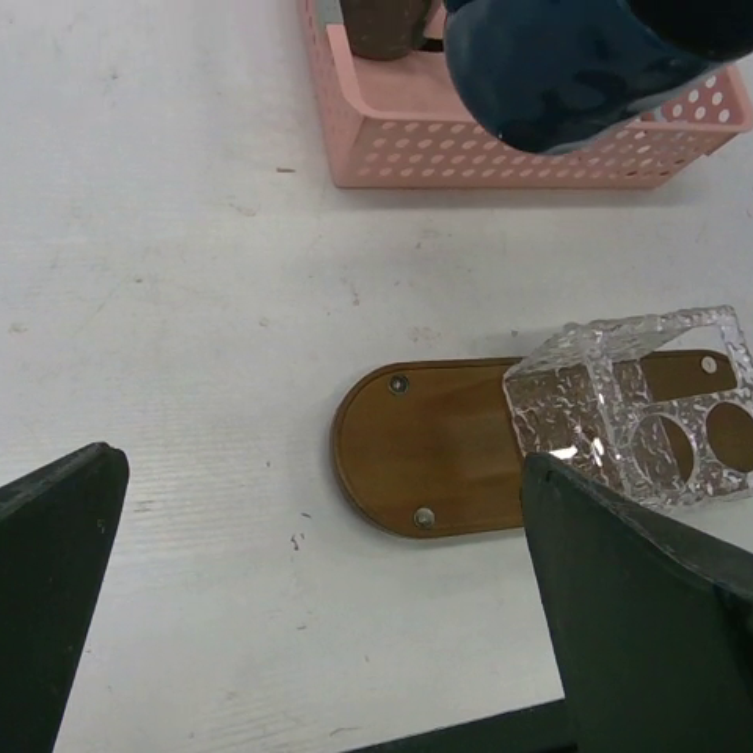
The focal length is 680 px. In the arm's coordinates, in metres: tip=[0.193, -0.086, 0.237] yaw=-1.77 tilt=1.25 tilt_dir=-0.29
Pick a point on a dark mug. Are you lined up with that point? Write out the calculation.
Dark mug: pixel (565, 66)
Spot straight below the gripper: (219, 559)
Gap right in the image ~ 0.080 m
Gap up in the image ~ 0.136 m
Image right, in the arm's axes = (cos(yaw), sin(yaw)) = (cos(-1.77), sin(-1.77)) = (-0.198, -0.980)
Image up, in the arm's axes = (-sin(yaw), cos(yaw)) = (0.980, -0.198)
Move = gap right * image right + gap up * image up = 0.080 * (-0.198, -0.980) + 0.136 * (0.980, -0.198) = (0.117, -0.105) m
New position = tip + move = (0.193, -0.086) + (0.117, -0.105) = (0.310, -0.191) m
Distance to move = sqrt(0.117**2 + (-0.105)**2) = 0.157 m
Lined up (within 0.02 m)? 0.157 >= 0.02, so no
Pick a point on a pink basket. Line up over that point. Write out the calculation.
Pink basket: pixel (403, 140)
Spot straight below the gripper: (219, 559)
Gap right in the image ~ 0.085 m
Gap up in the image ~ 0.237 m
Image right, in the arm's axes = (cos(yaw), sin(yaw)) = (cos(-1.77), sin(-1.77)) = (-0.198, -0.980)
Image up, in the arm's axes = (-sin(yaw), cos(yaw)) = (0.980, -0.198)
Move = gap right * image right + gap up * image up = 0.085 * (-0.198, -0.980) + 0.237 * (0.980, -0.198) = (0.215, -0.130) m
New position = tip + move = (0.193, -0.086) + (0.215, -0.130) = (0.408, -0.216) m
Distance to move = sqrt(0.215**2 + (-0.130)**2) = 0.251 m
Lined up already (within 0.02 m)? 0.251 >= 0.02, so no
